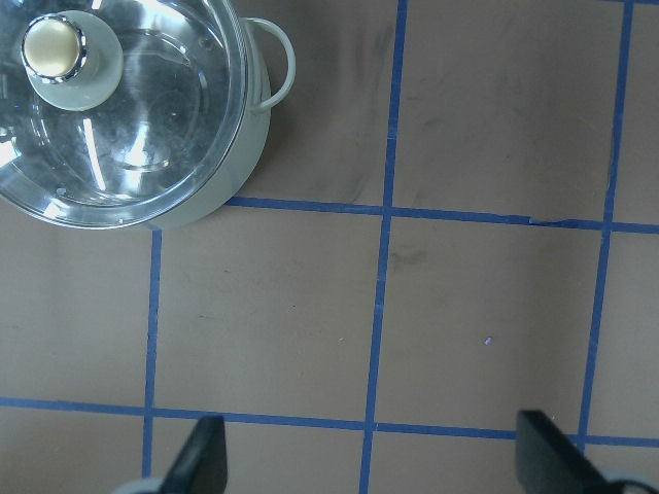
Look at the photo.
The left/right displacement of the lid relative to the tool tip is 160 mm left.
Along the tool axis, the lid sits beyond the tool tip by 257 mm.
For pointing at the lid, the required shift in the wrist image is up.
